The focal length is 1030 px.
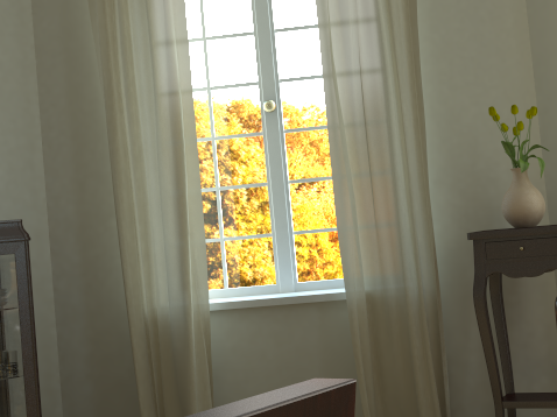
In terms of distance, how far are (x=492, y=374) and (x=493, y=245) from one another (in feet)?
2.05

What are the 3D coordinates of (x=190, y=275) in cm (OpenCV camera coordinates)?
(-45, 34, 533)

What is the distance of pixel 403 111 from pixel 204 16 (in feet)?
4.56

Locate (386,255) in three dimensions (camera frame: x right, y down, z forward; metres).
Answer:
(0.55, 0.24, 5.31)

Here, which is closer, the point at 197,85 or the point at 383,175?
the point at 383,175

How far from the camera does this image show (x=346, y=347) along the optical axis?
549 centimetres

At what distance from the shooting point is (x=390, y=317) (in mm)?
5307

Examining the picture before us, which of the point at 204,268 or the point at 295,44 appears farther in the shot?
the point at 295,44

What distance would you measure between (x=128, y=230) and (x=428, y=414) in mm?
1806

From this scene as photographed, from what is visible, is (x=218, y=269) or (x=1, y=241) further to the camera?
(x=218, y=269)

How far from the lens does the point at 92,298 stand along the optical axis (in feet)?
18.6

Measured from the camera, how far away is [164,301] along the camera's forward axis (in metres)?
5.45

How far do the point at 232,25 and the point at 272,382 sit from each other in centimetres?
203

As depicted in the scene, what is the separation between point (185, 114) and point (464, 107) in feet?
4.82

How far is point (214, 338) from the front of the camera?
559cm

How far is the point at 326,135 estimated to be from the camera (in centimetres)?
583

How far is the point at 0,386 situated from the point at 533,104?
119 inches

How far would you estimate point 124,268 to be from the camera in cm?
541

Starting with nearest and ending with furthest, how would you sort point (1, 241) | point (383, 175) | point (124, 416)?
1. point (1, 241)
2. point (383, 175)
3. point (124, 416)

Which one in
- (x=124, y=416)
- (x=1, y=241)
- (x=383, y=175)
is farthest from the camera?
(x=124, y=416)

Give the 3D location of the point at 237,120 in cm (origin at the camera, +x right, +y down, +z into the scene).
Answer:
(-24, -50, 590)

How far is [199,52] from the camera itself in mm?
5931

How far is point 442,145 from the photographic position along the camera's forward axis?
5.44 metres
